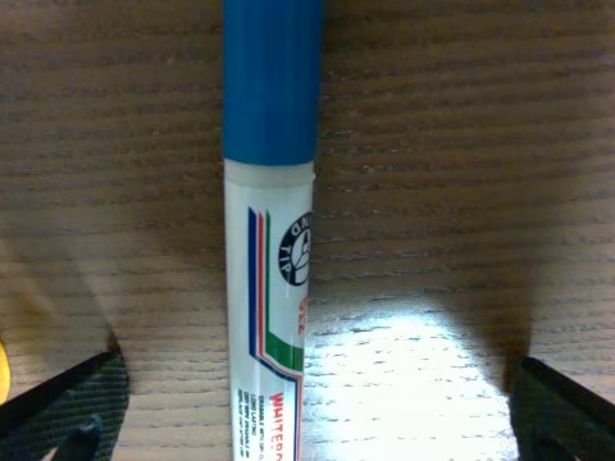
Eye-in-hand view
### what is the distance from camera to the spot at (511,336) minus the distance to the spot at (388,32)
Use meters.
~0.02m.

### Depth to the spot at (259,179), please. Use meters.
~0.06m.

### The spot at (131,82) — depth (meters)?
~0.07m.

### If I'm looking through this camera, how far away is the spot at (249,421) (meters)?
~0.08m.

